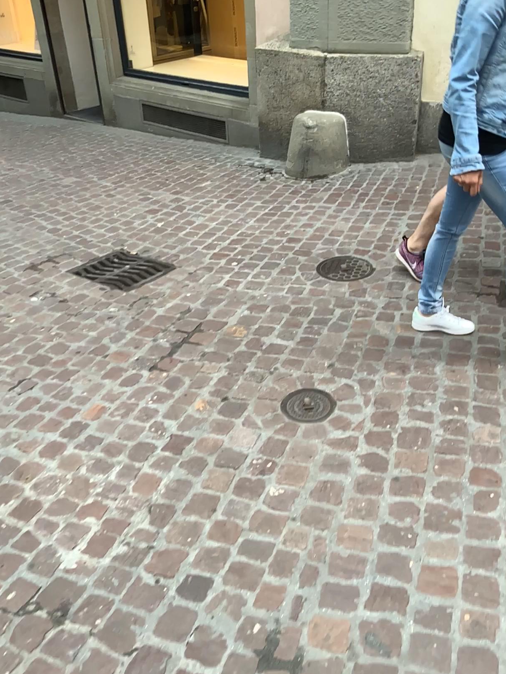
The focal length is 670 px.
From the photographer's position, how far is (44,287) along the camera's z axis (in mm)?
3581

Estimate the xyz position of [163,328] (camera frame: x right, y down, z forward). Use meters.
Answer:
(-0.41, -0.04, 3.08)

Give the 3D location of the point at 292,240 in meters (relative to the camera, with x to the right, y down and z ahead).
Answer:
(0.23, -0.56, 3.80)

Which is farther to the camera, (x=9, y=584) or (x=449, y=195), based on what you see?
(x=449, y=195)

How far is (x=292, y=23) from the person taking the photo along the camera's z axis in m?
4.60

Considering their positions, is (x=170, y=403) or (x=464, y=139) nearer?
(x=464, y=139)

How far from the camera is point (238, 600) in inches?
69.7

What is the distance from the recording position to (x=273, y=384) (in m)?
2.62

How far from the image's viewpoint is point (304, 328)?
9.68 ft

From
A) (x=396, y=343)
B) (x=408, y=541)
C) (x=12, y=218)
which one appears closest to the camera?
(x=408, y=541)

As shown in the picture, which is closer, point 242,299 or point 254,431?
point 254,431

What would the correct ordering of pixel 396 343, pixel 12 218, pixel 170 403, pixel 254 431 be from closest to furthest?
pixel 254 431 < pixel 170 403 < pixel 396 343 < pixel 12 218

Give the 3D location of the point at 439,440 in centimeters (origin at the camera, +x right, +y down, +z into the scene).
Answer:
(62, 34, 223)

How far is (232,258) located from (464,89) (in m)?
1.81

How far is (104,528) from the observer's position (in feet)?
6.69

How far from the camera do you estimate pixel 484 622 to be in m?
1.64

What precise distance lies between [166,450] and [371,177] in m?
2.89

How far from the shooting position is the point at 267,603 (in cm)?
175

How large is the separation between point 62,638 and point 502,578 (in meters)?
1.12

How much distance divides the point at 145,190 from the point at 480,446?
343 centimetres

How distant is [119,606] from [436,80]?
4.08m

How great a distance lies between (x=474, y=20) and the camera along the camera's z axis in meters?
1.99

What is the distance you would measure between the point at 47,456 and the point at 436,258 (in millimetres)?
1678
